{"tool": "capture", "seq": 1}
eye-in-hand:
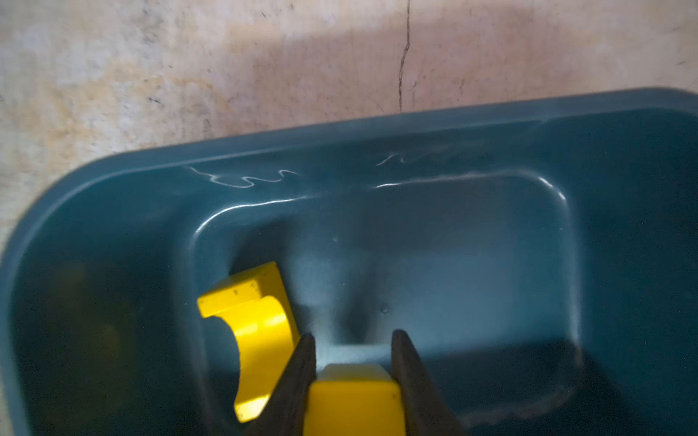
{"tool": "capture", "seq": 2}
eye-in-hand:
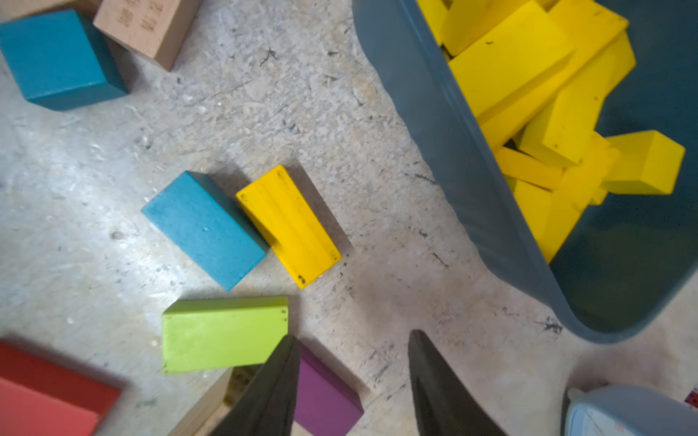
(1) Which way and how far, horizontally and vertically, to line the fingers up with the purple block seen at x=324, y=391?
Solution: Left 1.6 centimetres / down 6.5 centimetres
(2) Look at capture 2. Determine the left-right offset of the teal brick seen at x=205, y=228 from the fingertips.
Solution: Left 6.8 centimetres
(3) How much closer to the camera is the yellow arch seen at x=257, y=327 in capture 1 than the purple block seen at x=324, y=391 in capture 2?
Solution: 3.0 centimetres
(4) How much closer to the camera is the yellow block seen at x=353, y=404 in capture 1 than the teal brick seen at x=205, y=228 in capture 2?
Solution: 3.9 centimetres
